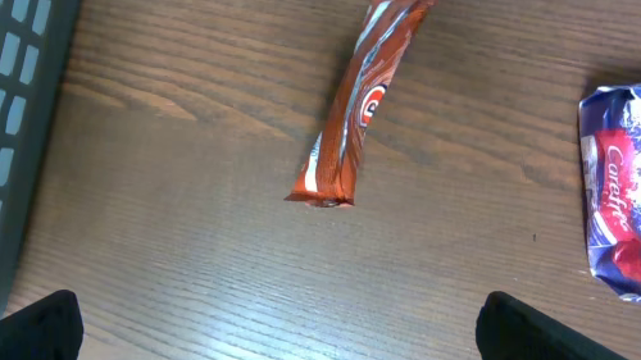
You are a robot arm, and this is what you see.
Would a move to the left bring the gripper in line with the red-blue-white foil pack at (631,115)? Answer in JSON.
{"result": false}
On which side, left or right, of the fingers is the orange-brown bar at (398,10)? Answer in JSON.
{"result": "right"}
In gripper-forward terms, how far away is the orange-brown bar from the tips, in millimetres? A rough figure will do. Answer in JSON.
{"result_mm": 234}
